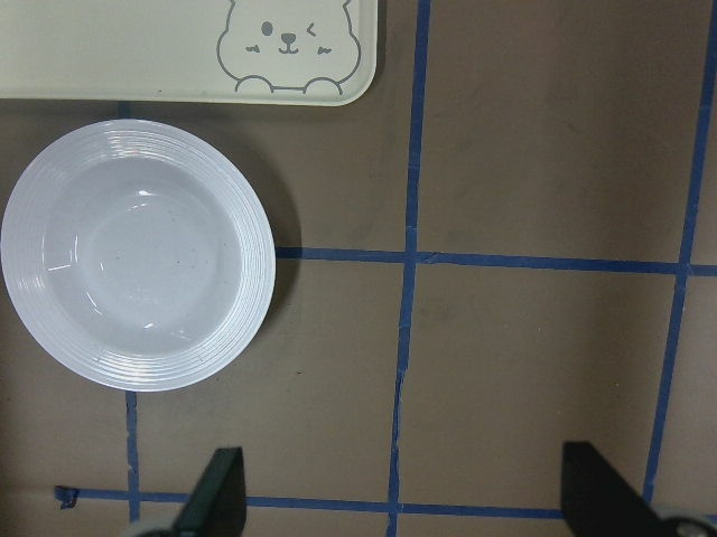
The scene depth at pixel <128, 82> is 16.8 inches.
From where the picture was taken, pixel <577, 99> is about 16.8 inches away.
Pixel <186, 237> appears at a camera distance of 17.5 inches.
The estimated distance from pixel <147, 470> to pixel <438, 393> is 11.0 inches.
The camera sees pixel <343, 244> at a depth of 17.7 inches.
Measured from the camera, pixel <147, 470> is 19.1 inches away.
The scene depth at pixel <94, 85> is 16.8 inches.
